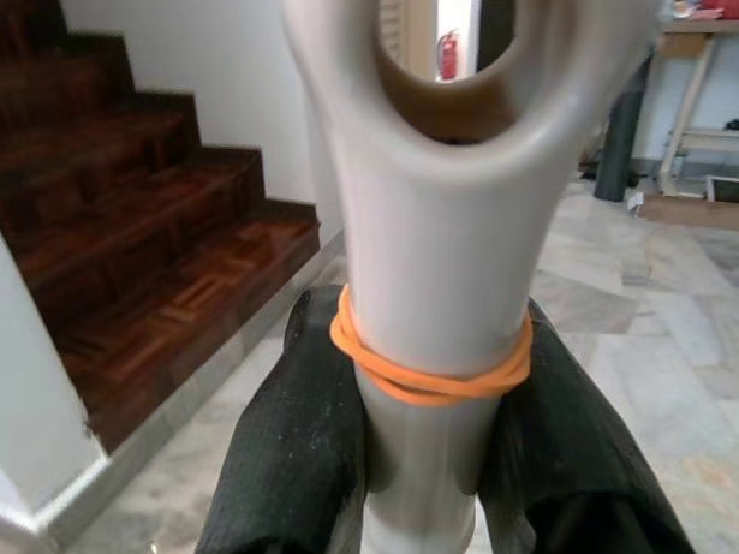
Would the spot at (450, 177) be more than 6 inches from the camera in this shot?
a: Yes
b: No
b
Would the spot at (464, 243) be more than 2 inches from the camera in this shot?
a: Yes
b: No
a
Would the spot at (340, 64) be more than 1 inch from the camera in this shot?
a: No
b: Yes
b
